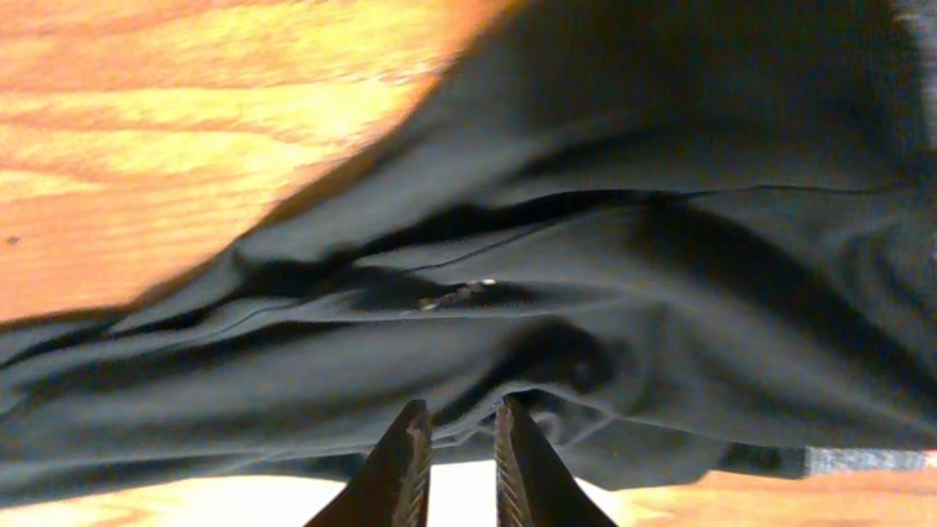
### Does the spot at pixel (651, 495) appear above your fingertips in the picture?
no

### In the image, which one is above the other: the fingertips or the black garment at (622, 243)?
the black garment at (622, 243)

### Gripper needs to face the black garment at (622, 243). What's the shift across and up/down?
0.052 m to the right, 0.011 m up

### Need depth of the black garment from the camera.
0.156 m

